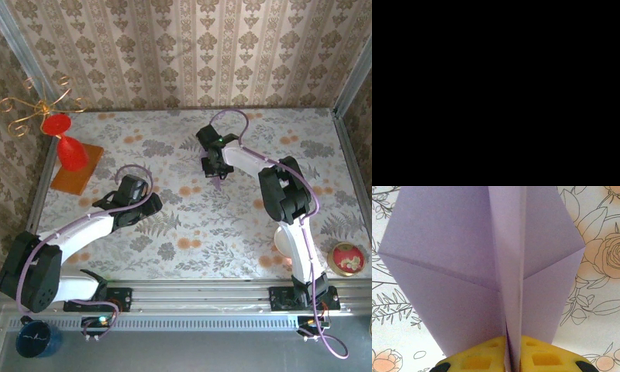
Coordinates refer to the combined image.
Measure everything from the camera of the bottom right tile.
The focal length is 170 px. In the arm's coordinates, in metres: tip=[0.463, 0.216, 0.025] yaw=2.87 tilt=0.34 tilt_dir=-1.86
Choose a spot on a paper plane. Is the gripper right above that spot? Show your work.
Paper plane: pixel (449, 241)
Going straight down, the gripper lands at: (511, 338)
Offset right in the image ≈ -0.030 m
Offset up in the image ≈ 0.056 m
Image right, in the arm's axes = (cos(yaw), sin(yaw)) = (cos(2.87), sin(2.87)) = (-0.963, 0.268)
Image up, in the arm's axes = (-sin(yaw), cos(yaw)) = (-0.268, -0.963)
Move = offset right · image right + offset up · image up = -0.030 · (-0.963, 0.268) + 0.056 · (-0.268, -0.963) = (0.014, -0.062) m
Goal = tip + move = (0.463, 0.216) + (0.014, -0.062) = (0.477, 0.154) m
Length of the move = √(0.014² + (-0.062)²) = 0.064 m
Lined up (within 0.02 m)? 0.064 ≥ 0.02, so no
